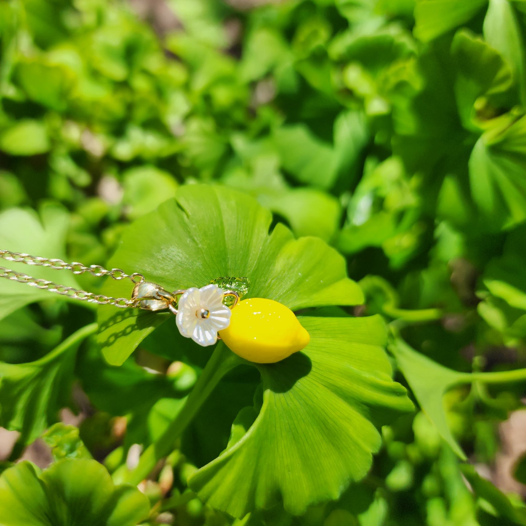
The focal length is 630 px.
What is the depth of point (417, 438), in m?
0.144
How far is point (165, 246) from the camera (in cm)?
12.0
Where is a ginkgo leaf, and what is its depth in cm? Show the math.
Position in the image: (299, 385)
Opposite edges: (180, 188), (343, 488)
Span in the image = sqrt((343 - 180)**2 + (488 - 188)**2) = 341 px
Actual span ~ 6.3 cm
Distance = focal length * actual span / span in the image = 630 * 6.3 / 341 = 11.6 cm
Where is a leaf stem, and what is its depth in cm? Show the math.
Position in the image: (186, 412)
Opposite edges: (133, 484), (231, 351)
Span in the image = sqrt((231 - 133)**2 + (484 - 351)**2) = 165 px
Actual span ~ 3.2 cm
Distance = focal length * actual span / span in the image = 630 * 3.2 / 165 = 12.2 cm
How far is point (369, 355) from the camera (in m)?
0.118
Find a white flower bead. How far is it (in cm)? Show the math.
Position in the image: (202, 314)
Opposite edges: (198, 344), (206, 285)
Span in the image = sqrt((206 - 198)**2 + (344 - 285)**2) = 60 px
Actual span ~ 1.0 cm
Distance = focal length * actual span / span in the image = 630 * 1.0 / 60 = 10.5 cm
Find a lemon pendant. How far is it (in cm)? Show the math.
Position in the image: (263, 331)
Opposite edges: (220, 330), (309, 337)
Span in the image = sqrt((309 - 220)**2 + (337 - 330)**2) = 89 px
Actual span ~ 1.6 cm
Distance = focal length * actual span / span in the image = 630 * 1.6 / 89 = 11.3 cm
